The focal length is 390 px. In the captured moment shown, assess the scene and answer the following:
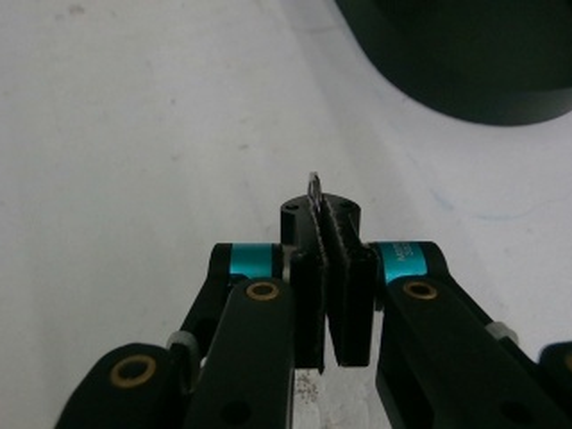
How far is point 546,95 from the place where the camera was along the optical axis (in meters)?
0.174

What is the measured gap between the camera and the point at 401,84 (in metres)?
0.201

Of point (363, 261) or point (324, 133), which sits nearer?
point (363, 261)

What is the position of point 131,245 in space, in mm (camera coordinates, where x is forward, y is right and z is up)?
(170, -68, -14)

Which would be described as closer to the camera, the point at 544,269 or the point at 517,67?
the point at 544,269

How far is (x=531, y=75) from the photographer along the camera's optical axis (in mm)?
211

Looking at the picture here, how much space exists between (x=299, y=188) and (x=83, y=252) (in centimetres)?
10.1

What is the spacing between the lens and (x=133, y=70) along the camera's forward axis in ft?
0.657

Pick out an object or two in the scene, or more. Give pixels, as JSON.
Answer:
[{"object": "small metal ring", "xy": [313, 186]}]

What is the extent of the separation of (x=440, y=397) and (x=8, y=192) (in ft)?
0.643

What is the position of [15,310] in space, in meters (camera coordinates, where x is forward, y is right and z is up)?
(0.158, -0.113, -0.040)

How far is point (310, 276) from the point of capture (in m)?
0.081

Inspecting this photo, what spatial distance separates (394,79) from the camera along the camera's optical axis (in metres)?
0.202

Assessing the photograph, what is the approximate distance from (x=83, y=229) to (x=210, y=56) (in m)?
0.110

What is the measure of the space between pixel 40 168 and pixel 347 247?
0.536 ft

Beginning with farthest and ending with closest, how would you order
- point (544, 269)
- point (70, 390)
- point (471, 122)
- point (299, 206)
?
point (471, 122), point (544, 269), point (70, 390), point (299, 206)

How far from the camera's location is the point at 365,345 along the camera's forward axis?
8.3cm

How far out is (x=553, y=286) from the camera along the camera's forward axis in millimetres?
174
